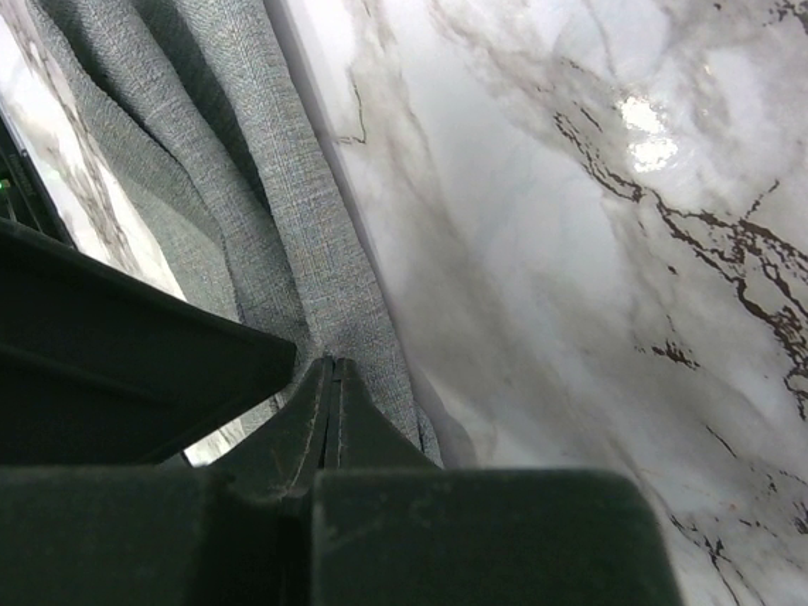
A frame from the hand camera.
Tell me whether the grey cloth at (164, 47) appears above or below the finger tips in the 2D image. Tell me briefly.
The grey cloth at (164, 47) appears above the finger tips in the 2D image.
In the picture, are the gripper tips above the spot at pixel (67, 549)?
Yes.
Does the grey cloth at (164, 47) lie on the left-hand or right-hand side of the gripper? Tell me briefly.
Left, that's it.
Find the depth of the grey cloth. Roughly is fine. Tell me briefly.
16 cm, roughly.
